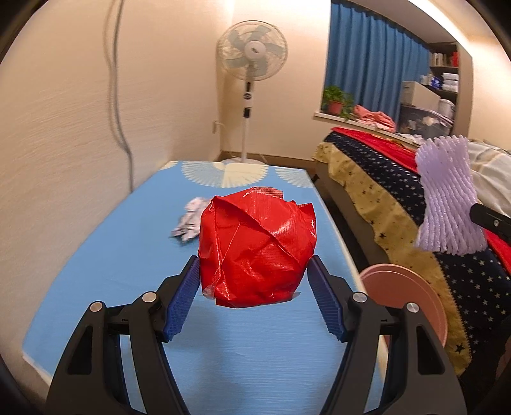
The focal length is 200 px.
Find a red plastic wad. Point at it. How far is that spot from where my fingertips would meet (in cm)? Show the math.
Where the fingertips would meet: at (255, 260), depth ≈ 13.1 cm
Red plastic wad: at (257, 246), depth ≈ 10.8 cm
Forward = object depth − fingertip depth = 10.8 − 13.1 = -2.3 cm
Right of the fingertips ≈ 0.1 cm
Down from the fingertips ≈ -1.4 cm
Total distance = √(forward² + right² + down²) = √((-2.3)² + 0.1² + (-1.4)²) = 2.7 cm
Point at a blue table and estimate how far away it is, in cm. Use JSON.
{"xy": [128, 255], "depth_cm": 26.2}
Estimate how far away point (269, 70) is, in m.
1.042
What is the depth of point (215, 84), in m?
1.047
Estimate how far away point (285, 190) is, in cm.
50.3
